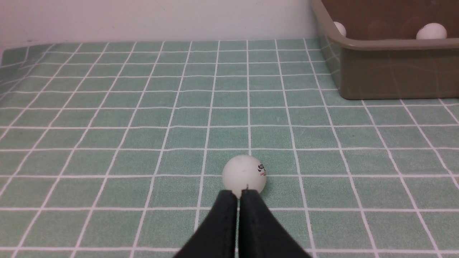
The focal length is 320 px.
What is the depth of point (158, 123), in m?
0.37
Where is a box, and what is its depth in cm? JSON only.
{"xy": [388, 65], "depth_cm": 34.6}
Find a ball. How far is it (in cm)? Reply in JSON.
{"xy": [244, 170], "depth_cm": 26.9}
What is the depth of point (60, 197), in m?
0.29
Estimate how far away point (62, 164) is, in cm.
32.3
